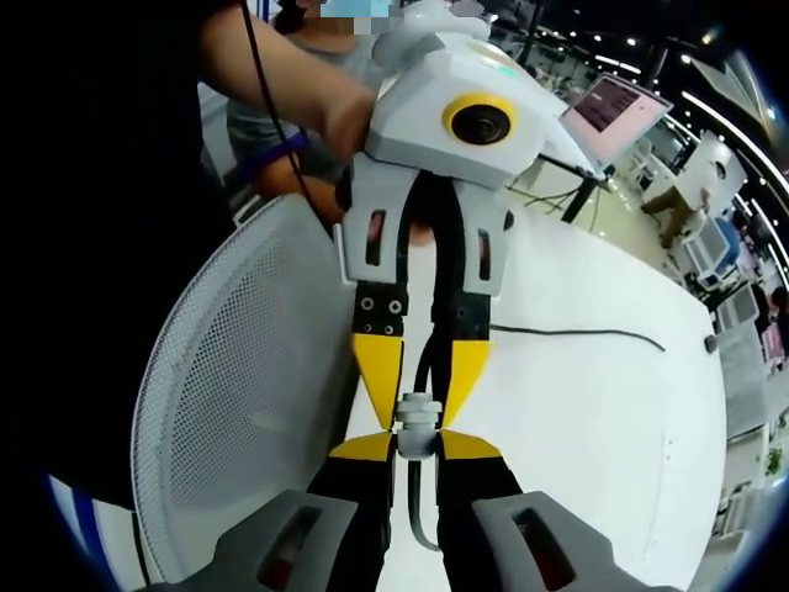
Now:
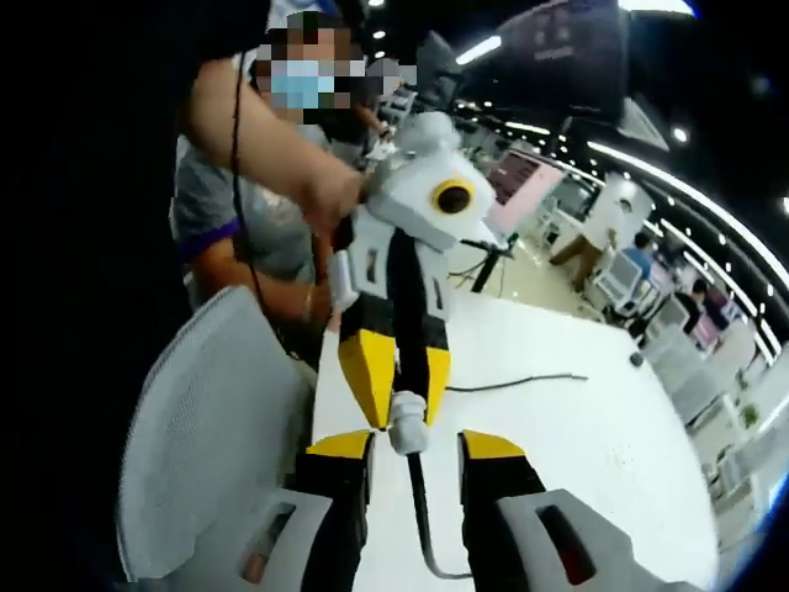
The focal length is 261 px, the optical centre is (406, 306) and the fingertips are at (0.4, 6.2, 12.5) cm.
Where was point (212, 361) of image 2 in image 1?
[243, 294]
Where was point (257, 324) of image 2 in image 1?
[304, 236]
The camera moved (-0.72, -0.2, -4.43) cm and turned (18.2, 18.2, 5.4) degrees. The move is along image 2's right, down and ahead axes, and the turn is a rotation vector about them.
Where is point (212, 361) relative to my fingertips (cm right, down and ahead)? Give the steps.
Match in image 1: (243, 294)
Lens distortion: too large to triangulate
Depth ≈ 19.6 cm
Right of the camera ≈ -18.6 cm
Down from the camera ≈ 5.3 cm
From the fingertips = (right, down, depth) − fingertips = (-18.6, 5.3, 19.6) − (0.4, 6.2, 12.5) = (-19.0, -0.9, 7.1) cm
Between the fingers? no
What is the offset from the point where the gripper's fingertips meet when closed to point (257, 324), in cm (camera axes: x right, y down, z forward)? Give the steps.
Match in image 1: (304, 236)
Lens distortion: too large to triangulate
Depth ≈ 26.5 cm
Right of the camera ≈ -17.2 cm
Down from the camera ≈ 2.1 cm
From the fingertips = (right, down, depth) − fingertips = (-17.2, 2.1, 26.5) − (0.4, 6.2, 12.5) = (-17.6, -4.1, 14.0) cm
Between the fingers? no
